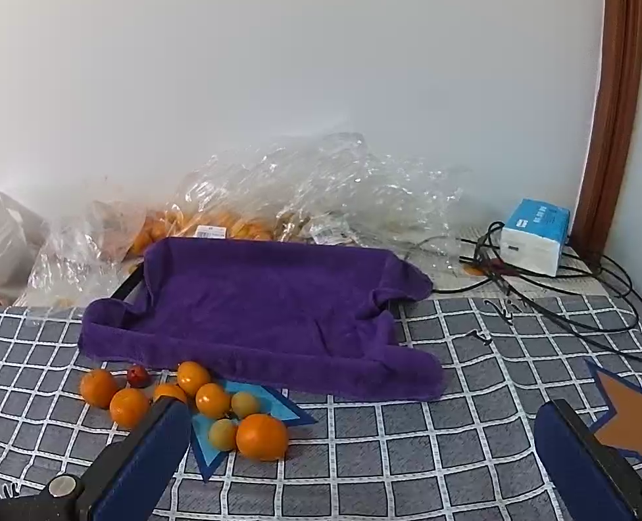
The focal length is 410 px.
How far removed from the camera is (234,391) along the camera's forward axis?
368 mm

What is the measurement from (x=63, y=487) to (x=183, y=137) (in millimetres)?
643

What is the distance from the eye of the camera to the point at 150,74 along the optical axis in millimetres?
578

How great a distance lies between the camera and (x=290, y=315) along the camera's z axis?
0.46 metres

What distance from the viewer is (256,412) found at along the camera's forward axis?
13.32 inches

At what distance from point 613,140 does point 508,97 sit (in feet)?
0.65

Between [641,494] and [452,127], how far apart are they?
2.031ft

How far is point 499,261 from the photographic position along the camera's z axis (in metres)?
0.54

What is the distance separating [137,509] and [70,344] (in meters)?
0.44

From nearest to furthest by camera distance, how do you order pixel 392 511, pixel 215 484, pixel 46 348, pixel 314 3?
pixel 392 511
pixel 215 484
pixel 46 348
pixel 314 3

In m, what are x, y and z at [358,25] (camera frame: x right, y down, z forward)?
(0.048, -0.351, 0.531)

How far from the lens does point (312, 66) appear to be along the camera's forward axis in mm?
567

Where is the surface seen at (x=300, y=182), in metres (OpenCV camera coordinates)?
(-0.032, -0.119, 0.609)

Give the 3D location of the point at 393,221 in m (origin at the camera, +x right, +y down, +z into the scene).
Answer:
(0.105, -0.058, 0.588)

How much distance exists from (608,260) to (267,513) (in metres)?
0.64

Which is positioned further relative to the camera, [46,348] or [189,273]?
[189,273]

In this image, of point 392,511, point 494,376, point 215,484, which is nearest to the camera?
point 392,511

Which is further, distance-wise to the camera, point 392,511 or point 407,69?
point 407,69

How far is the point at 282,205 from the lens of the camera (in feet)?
2.01

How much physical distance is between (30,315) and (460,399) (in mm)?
545

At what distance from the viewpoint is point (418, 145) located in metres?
0.61

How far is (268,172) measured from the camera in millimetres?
609

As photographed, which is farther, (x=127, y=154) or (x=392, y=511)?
(x=127, y=154)
